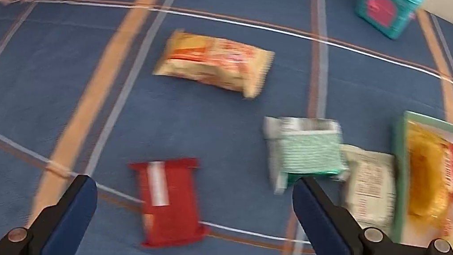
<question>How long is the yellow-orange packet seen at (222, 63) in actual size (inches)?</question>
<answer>4.0in</answer>
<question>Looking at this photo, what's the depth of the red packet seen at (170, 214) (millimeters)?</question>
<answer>197mm</answer>
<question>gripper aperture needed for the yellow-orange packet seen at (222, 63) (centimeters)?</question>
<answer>4.6cm</answer>
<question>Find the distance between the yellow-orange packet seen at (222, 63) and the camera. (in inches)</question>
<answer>9.6in</answer>
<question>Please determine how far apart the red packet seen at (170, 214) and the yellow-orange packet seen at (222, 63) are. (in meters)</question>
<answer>0.136m</answer>
